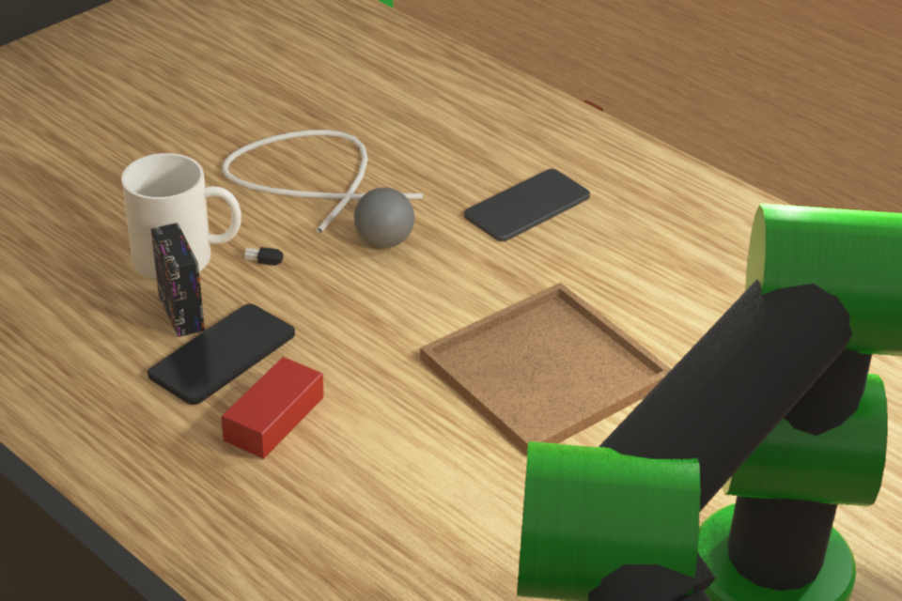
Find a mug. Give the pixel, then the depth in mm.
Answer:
[171, 209], 1659 mm

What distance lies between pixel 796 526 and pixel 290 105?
94.5cm

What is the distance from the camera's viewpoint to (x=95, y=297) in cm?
169.0

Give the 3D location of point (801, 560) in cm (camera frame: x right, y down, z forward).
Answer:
(29.0, 21.5, 132.7)

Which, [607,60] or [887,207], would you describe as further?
[607,60]

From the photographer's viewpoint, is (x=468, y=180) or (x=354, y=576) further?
(x=468, y=180)

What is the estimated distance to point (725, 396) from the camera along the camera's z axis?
3.633ft

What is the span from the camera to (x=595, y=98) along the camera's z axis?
3703 mm

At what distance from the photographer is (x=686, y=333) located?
166.4 cm

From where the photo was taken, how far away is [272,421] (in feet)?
4.92

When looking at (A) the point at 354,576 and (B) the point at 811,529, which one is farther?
(A) the point at 354,576

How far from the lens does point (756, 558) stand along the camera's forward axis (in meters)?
1.34

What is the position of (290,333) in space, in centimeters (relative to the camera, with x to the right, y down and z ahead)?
(-16.4, 3.4, 163.8)

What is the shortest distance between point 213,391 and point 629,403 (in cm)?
40.8

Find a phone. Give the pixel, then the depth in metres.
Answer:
[526,205], 1.824 metres

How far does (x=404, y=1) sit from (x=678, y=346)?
2552 millimetres

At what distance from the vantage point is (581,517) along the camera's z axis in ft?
3.43

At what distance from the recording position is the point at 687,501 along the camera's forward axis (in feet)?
3.44

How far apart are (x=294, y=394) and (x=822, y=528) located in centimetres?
51.1
